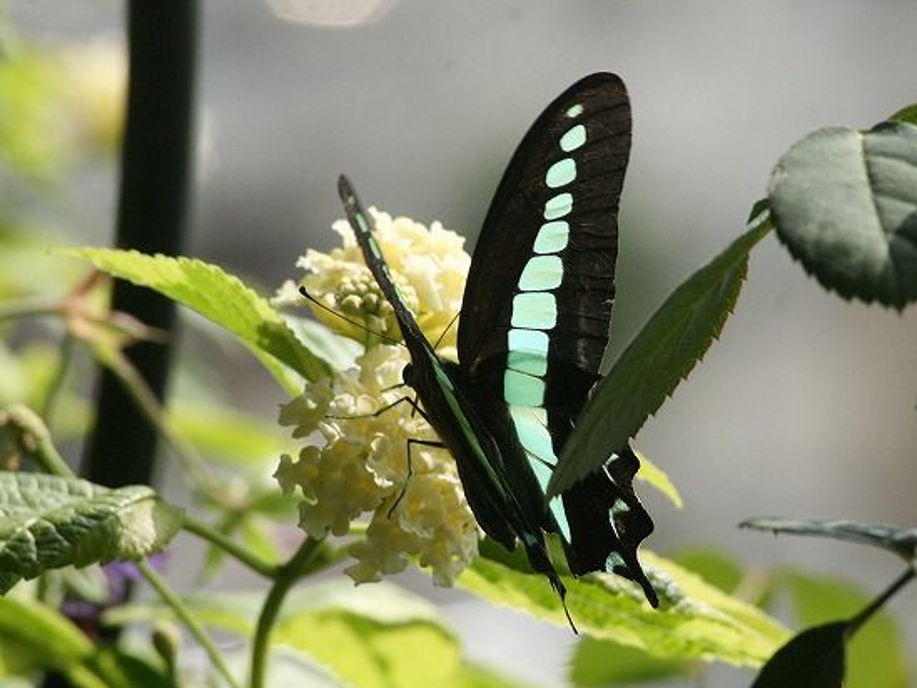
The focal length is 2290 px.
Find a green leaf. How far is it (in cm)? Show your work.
Location: (633, 617)
Endpoints: (460, 576), (784, 637)
Span in the image = √((784 − 460)² + (637 − 576)²) = 330 px
Actual span ≈ 3.6 cm
Distance from the camera = focal length × actual span ÷ span in the image = 2290 × 3.6 ÷ 330 = 25.0 cm
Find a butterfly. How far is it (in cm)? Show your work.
Location: (535, 339)
Endpoints: (550, 104), (570, 620)
Span in the image = √((570 − 550)² + (620 − 104)²) = 516 px
Actual span ≈ 5.5 cm
Distance from the camera = focal length × actual span ÷ span in the image = 2290 × 5.5 ÷ 516 = 24.4 cm
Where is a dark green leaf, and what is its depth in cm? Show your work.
Location: (657, 363)
Endpoints: (550, 493), (767, 222)
Span in the image = √((767 − 550)² + (493 − 222)²) = 347 px
Actual span ≈ 3.1 cm
Distance from the camera = focal length × actual span ÷ span in the image = 2290 × 3.1 ÷ 347 = 20.5 cm
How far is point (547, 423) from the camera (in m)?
0.26
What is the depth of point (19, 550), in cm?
22.5
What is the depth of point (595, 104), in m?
0.23
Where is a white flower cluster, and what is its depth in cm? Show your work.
Location: (368, 419)
Endpoints: (378, 212), (385, 573)
Span in the image = √((385 − 378)² + (573 − 212)²) = 361 px
Actual span ≈ 3.8 cm
Distance from the camera = focal length × actual span ÷ span in the image = 2290 × 3.8 ÷ 361 = 24.1 cm
